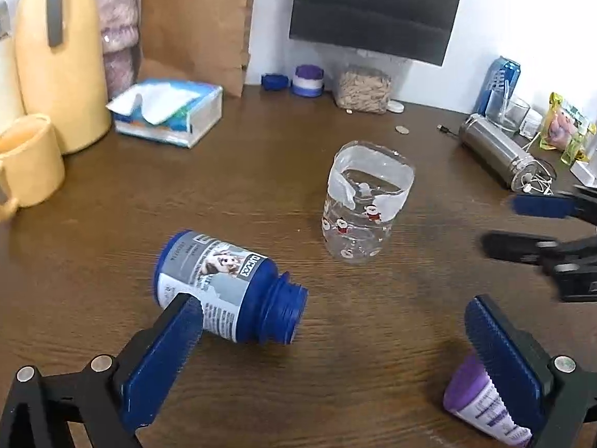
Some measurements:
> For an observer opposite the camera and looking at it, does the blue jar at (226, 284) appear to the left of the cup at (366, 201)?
no
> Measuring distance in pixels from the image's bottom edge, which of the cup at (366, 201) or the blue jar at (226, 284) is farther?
the cup
